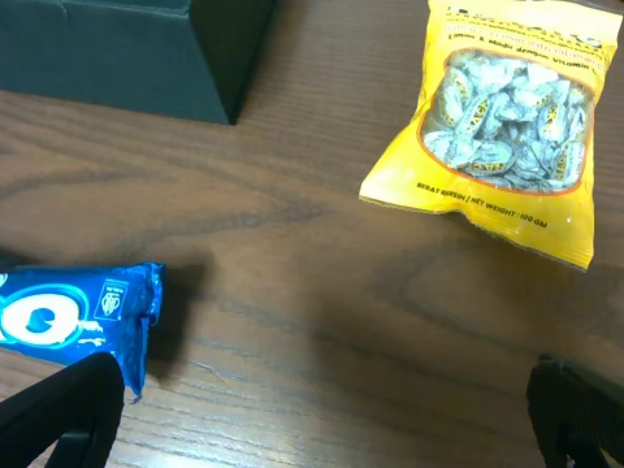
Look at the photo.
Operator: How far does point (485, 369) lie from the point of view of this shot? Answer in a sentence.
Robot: Point (485, 369) sits about 0.19 metres away.
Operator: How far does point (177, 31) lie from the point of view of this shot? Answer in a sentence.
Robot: Point (177, 31) sits about 0.19 metres away.
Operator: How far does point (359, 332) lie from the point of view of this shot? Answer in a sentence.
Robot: Point (359, 332) sits about 0.20 metres away.
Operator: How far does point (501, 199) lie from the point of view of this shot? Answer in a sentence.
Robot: Point (501, 199) sits about 0.19 metres away.
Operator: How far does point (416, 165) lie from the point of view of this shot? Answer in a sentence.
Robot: Point (416, 165) sits about 0.20 metres away.
